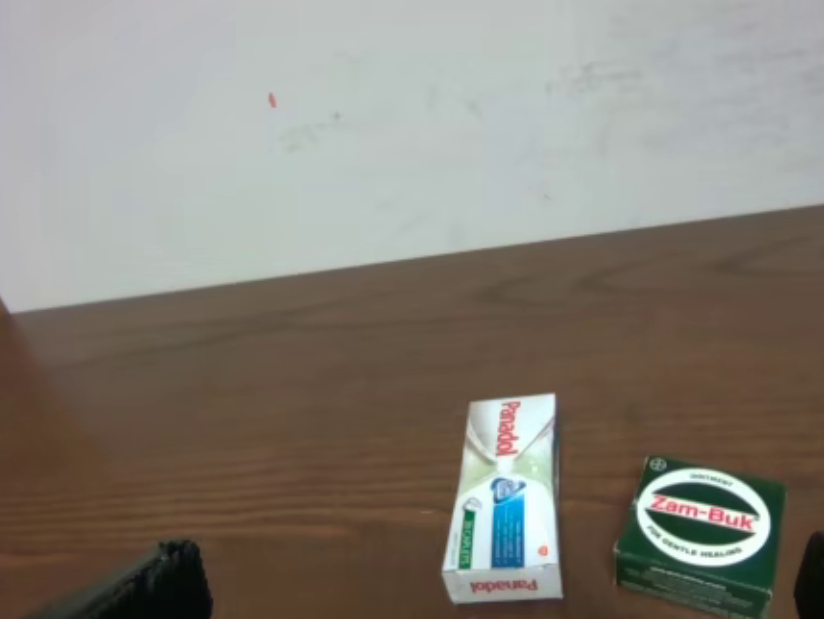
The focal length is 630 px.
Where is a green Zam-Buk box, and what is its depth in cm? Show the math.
Pixel: (702, 531)
Edges: (626, 523), (776, 556)
Span in the image = sqrt((776 - 626)**2 + (556 - 523)**2) = 154 px
Actual span ~ 6.1 cm
Depth = focal length * actual span / span in the image = 630 * 6.1 / 154 = 25.0 cm
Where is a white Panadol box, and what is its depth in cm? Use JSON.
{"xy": [502, 558], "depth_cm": 26.8}
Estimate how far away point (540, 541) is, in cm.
27.0
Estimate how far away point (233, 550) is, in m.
0.328
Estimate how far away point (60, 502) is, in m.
0.380
